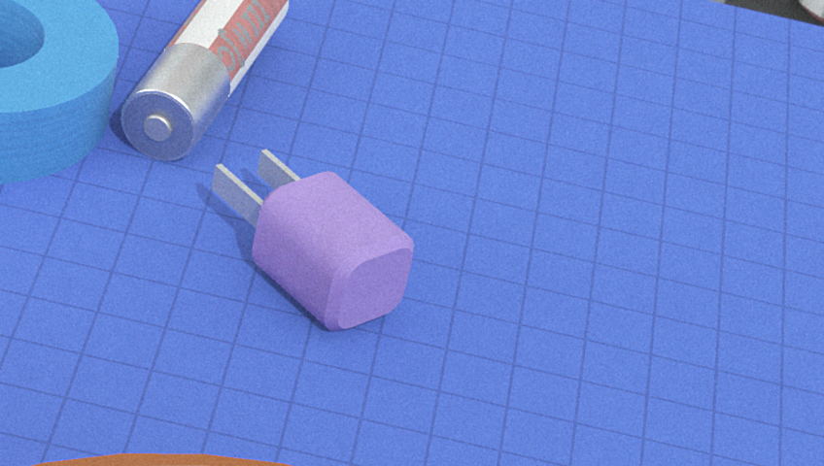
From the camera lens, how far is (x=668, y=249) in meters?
0.630

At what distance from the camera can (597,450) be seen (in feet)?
1.860

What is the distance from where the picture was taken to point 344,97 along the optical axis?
65.5 cm

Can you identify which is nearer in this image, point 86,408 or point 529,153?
point 86,408

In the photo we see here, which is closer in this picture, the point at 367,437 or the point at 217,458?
the point at 217,458

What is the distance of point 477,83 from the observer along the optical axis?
0.671 meters

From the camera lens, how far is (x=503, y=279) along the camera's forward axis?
60.9 cm

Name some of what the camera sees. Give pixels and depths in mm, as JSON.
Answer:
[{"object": "battery", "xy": [197, 75], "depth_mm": 619}]

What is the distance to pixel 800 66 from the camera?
0.708m

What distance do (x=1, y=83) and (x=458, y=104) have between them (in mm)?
119

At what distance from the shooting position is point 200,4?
0.648 m

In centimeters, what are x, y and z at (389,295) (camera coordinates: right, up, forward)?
(-0.5, -1.3, 58.4)

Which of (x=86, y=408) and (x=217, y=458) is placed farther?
(x=86, y=408)

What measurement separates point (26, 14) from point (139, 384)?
0.363ft

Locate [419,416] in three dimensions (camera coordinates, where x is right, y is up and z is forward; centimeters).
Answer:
(0.1, -3.7, 56.5)

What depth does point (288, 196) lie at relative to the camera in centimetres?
58.1

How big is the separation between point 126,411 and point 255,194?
0.215 feet

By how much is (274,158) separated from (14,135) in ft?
0.186
